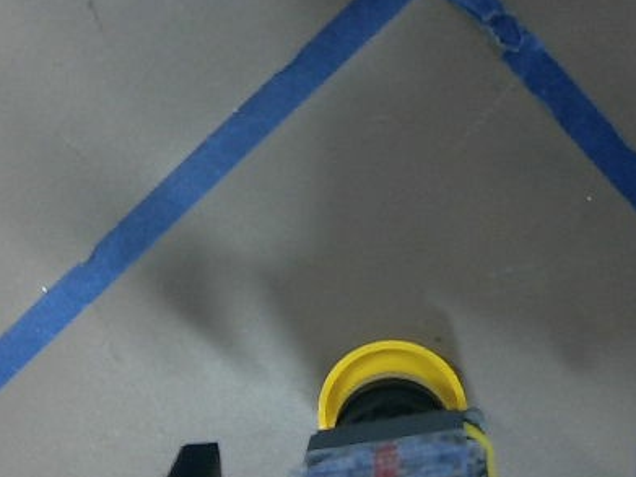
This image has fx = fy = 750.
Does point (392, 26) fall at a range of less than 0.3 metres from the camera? yes
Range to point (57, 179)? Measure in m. 0.199 metres
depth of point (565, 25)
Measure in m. 0.183 metres
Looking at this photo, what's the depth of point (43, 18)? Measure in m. 0.192 metres
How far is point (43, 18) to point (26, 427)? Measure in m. 0.108 metres
